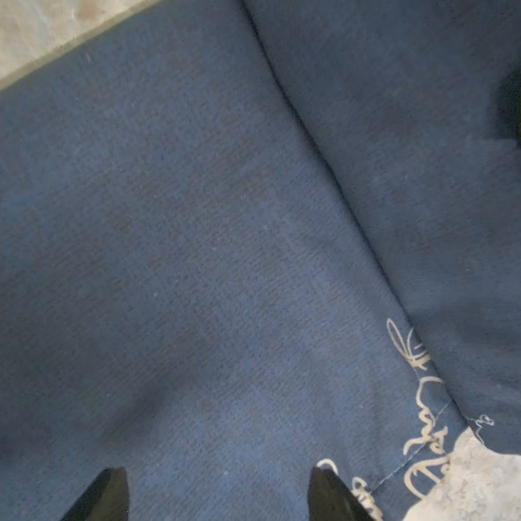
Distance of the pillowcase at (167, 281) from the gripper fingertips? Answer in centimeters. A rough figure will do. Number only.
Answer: 7
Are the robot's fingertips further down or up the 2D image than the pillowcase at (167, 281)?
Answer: down
